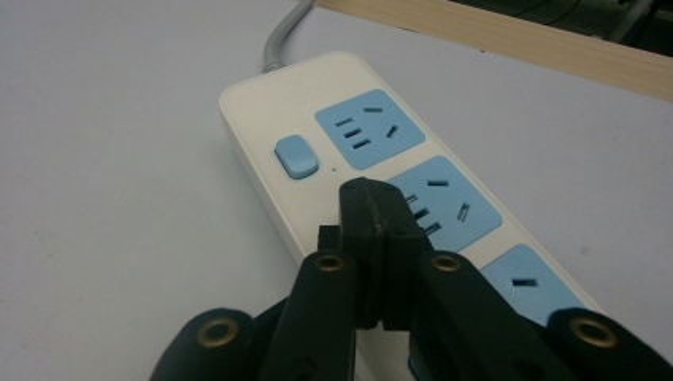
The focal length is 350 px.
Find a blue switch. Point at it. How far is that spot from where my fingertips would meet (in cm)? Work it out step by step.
Where the fingertips would meet: at (363, 210), depth ≈ 11.2 cm
Blue switch: at (296, 154), depth ≈ 12.6 cm
Forward = object depth - fingertip depth = 12.6 - 11.2 = 1.4 cm
Right of the fingertips ≈ -2.3 cm
Down from the fingertips ≈ -1.9 cm
Total distance = sqrt(forward^2 + right^2 + down^2) = sqrt(1.4^2 + (-2.3)^2 + (-1.9)^2) = 3.3 cm
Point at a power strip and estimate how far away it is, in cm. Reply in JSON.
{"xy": [323, 129], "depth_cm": 13.6}
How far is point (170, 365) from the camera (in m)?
0.05
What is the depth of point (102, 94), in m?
0.18
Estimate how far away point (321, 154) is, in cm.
12.9
